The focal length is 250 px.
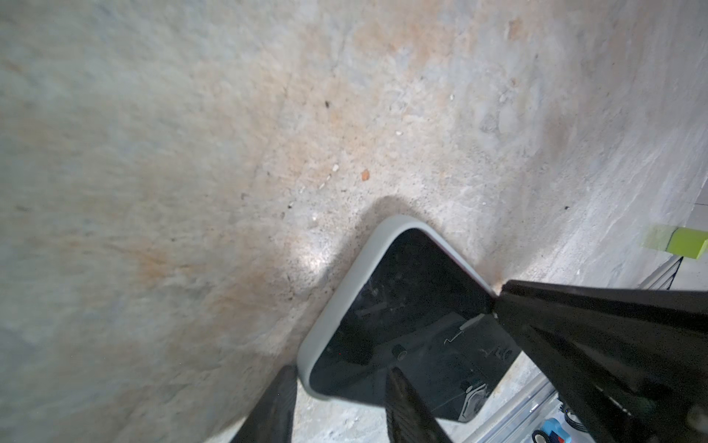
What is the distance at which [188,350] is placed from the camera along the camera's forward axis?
7.5 cm

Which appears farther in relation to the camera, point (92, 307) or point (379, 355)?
point (379, 355)

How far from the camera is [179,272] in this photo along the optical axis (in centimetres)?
6.8

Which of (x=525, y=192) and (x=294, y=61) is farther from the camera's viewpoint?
(x=525, y=192)

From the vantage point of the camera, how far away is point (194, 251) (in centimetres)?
6.8

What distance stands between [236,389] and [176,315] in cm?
3.5

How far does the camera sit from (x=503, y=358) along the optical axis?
157mm

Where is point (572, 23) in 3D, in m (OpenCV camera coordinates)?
(0.111, -0.095, 0.119)

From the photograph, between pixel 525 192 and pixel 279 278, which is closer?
pixel 279 278

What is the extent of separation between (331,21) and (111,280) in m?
0.085

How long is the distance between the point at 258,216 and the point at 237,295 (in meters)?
0.024

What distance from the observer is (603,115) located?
0.159 metres

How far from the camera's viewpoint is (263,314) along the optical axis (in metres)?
0.083

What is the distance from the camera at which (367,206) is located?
9.2 cm

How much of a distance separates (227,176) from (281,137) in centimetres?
1.8

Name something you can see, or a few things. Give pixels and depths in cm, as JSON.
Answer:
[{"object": "grey phone case", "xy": [334, 314], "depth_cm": 8.9}]

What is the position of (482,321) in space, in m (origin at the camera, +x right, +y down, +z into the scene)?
(0.074, 0.042, 0.130)

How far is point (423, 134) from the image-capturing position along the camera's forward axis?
9.5 centimetres
